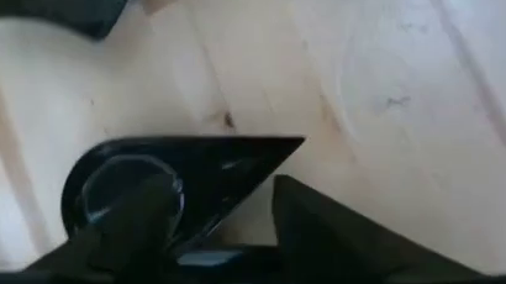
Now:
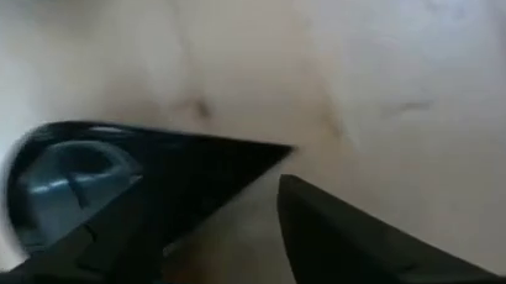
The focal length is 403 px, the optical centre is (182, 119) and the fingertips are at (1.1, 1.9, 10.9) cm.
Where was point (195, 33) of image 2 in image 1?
[218, 59]
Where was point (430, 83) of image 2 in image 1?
[406, 83]
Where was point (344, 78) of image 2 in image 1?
[338, 85]
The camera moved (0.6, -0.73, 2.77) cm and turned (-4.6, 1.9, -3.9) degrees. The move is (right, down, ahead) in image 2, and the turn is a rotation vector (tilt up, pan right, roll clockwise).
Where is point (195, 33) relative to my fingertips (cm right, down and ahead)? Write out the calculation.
Match in image 1: (218, 59)
Lens distortion: small
With the camera's turn undone = (218, 59) rotated by (4.6, -1.9, 3.9) degrees = (210, 28)
Parallax in x = 210 - 195 = 15 px
Pixels from centre = 210 - 182 = 28 px
Depth = (focal length * move right - pixels from centre * move ahead) / parallax = (403 * 0.6 - 28 * 2.77) / 15 = (241.8 - 77.56) / 15 = 164.24 / 15 = 10.9 cm
Right of the camera = (x - centre x) * depth / focal length = (195 - 182) * 10.9 / 403 = 0.4 cm
Down from the camera = (y - centre y) * depth / focal length = (33 - 119) * 10.9 / 403 = -2.3 cm
From the fingertips = (right, down, depth) - fingertips = (0.4, -2.3, 10.9) - (1.1, 1.9, 10.9) = (-0.7, -4.2, 0.0) cm
Between the fingers? no
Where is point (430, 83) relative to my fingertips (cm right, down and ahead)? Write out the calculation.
Match in image 1: (406, 83)
Lens distortion: small
With the camera's turn undone = (406, 83) rotated by (4.6, -1.9, 3.9) degrees = (394, 66)
Parallax in x = 394 - 430 = -36 px
Pixels from centre = 394 - 182 = 212 px
Depth = (focal length * move right - pixels from centre * move ahead) / parallax = (403 * 0.6 - 212 * 2.77) / (-36) = (241.8 - 587.24) / (-36) = -345.44 / (-36) = 9.6 cm
Right of the camera = (x - centre x) * depth / focal length = (430 - 182) * 9.6 / 403 = 5.9 cm
Down from the camera = (y - centre y) * depth / focal length = (83 - 119) * 9.6 / 403 = -0.9 cm
From the fingertips = (right, down, depth) - fingertips = (5.9, -0.9, 9.6) - (1.1, 1.9, 10.9) = (4.8, -2.8, -1.3) cm
Between the fingers? no
